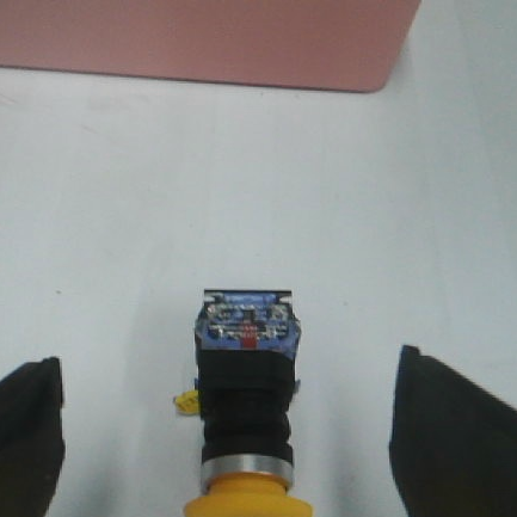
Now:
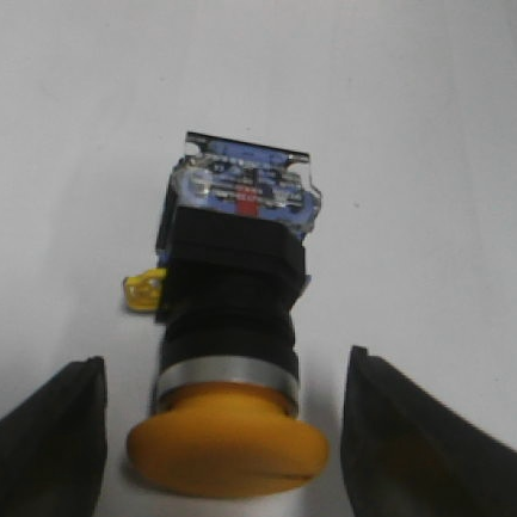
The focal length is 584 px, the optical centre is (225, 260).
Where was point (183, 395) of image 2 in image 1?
[215, 481]
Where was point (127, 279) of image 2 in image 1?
[175, 398]
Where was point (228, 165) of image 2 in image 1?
[233, 311]
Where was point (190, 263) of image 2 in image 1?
[213, 389]
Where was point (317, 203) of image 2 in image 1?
[297, 330]
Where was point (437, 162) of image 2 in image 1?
[410, 255]
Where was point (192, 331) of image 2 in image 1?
[219, 436]
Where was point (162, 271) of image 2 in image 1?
[197, 392]
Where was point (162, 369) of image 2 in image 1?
[204, 462]
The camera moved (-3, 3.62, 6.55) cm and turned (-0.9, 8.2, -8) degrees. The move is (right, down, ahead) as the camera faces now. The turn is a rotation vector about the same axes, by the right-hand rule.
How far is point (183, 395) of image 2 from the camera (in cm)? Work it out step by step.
In image 1: (215, 481)
Lens distortion: small
Without the rotation = (215, 481) rotated by (0.9, -8.2, 8) degrees = (101, 465)
Parallax in x = 101 - 183 = -82 px
Pixels from centre = 101 - 225 = -124 px
Depth = (focal length × move right - pixels from centre × move ahead) / parallax = (584 × (-3) - (-124) × 6.55) / (-82) = (-1752 - (-812.2)) / (-82) = -939.8 / (-82) = 11.5 cm
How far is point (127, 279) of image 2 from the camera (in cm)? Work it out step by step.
In image 1: (175, 398)
Lens distortion: small
Without the rotation = (175, 398) rotated by (0.9, -8.2, 8) degrees = (71, 377)
Parallax in y = 377 - 279 = 98 px
Pixels from centre = 377 - 260 = 117 px
Depth = (focal length × move down - pixels from centre × move ahead) / parallax = (584 × 3.62 - 117 × 6.55) / 98 = (2114.08 - 766.35) / 98 = 1347.73 / 98 = 13.8 cm
